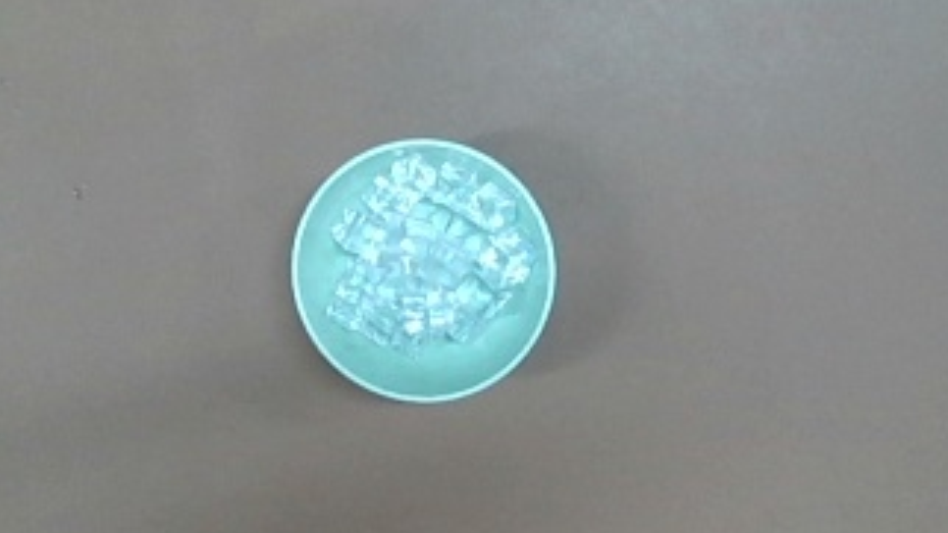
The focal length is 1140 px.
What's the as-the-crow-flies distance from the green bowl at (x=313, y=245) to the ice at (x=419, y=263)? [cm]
5.6 cm
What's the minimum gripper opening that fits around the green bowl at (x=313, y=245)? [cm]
13.7 cm
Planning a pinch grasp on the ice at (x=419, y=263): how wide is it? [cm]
9.8 cm
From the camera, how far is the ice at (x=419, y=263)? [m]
0.599 m
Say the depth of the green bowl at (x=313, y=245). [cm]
58.8 cm
